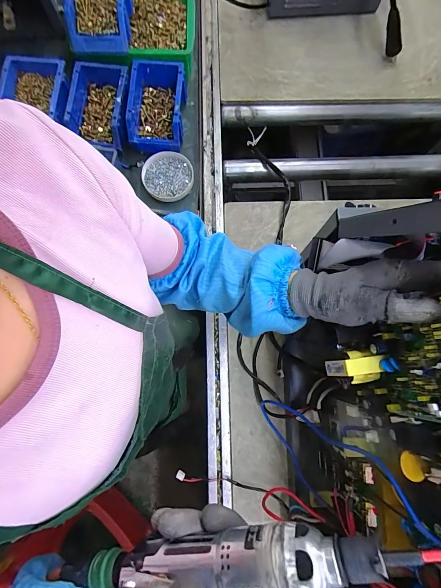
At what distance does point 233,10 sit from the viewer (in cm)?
70.0

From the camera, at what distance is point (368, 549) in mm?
178

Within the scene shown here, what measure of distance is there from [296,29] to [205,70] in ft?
0.863

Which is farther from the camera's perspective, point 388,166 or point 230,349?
point 388,166

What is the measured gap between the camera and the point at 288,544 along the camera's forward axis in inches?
7.39

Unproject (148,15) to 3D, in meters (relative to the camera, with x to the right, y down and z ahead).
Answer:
(-0.151, -0.582, 0.620)

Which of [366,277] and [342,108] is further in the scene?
[342,108]

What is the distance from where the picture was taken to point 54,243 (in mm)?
207

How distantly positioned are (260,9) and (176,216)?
70.5cm

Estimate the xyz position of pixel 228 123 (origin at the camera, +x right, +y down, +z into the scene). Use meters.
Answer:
(0.019, -0.409, 0.712)

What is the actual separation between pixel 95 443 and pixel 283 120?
777 mm

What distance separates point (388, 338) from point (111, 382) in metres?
0.261

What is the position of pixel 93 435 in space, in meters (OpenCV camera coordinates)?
(-0.104, 0.116, 0.243)

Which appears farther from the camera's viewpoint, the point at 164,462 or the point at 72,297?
the point at 164,462

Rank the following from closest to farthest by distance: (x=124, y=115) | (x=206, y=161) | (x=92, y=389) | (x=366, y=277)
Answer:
(x=92, y=389)
(x=366, y=277)
(x=124, y=115)
(x=206, y=161)

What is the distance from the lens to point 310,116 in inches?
28.66

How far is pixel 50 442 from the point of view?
216 mm

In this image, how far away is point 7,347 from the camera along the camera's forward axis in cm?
18.5

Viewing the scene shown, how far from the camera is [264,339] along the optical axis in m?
0.566

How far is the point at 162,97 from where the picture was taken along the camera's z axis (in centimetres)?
62.0

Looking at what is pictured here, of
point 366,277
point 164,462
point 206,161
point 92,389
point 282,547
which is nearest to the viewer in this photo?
point 282,547

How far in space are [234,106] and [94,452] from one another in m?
0.732

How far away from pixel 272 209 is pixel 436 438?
1.610 feet
